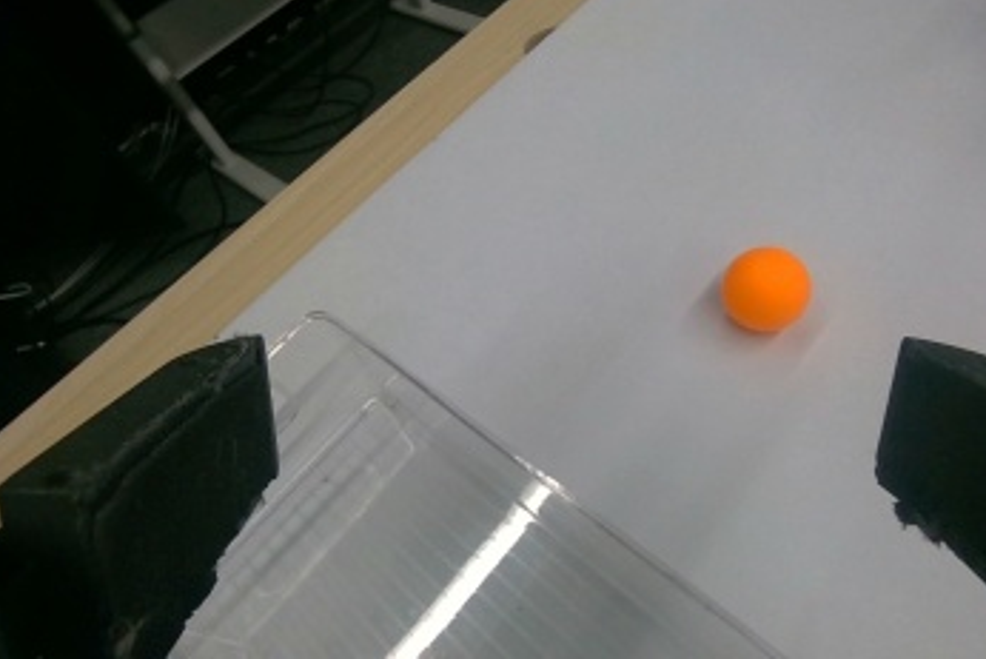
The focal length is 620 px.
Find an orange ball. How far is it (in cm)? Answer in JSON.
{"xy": [767, 281], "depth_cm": 28.2}
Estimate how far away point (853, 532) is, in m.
0.251
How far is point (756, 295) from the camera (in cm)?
28.3
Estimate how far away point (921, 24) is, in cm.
41.0
